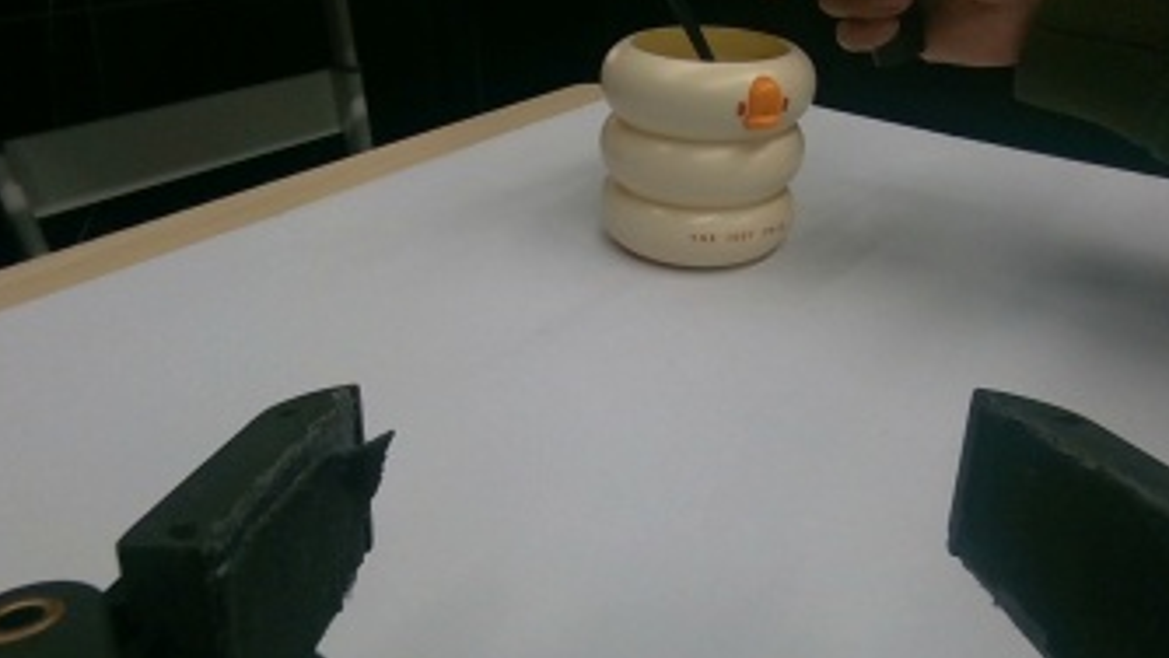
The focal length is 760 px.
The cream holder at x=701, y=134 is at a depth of 0.341 metres.
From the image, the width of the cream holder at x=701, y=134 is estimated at 0.096 metres.
